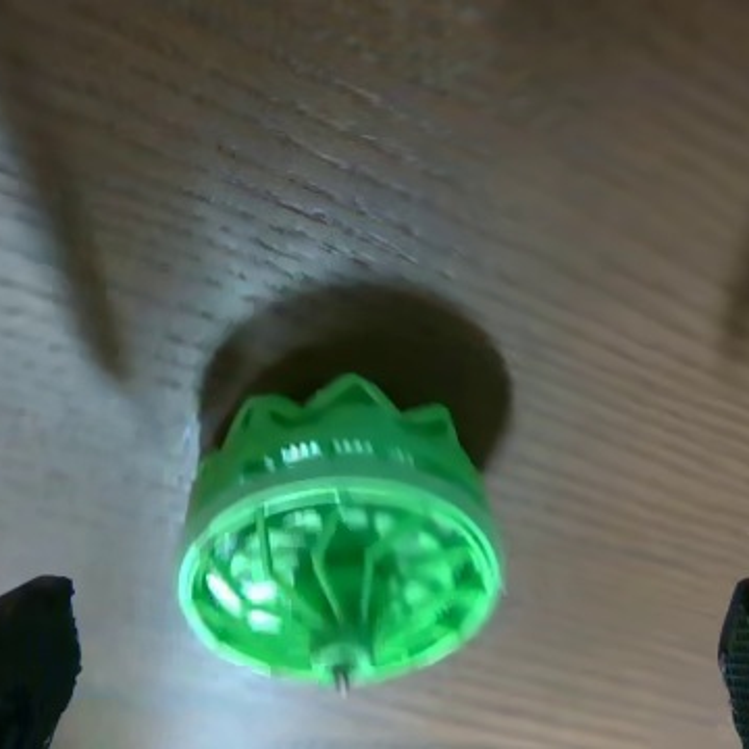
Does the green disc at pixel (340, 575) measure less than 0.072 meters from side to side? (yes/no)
Yes
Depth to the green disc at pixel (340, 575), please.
9.6 centimeters
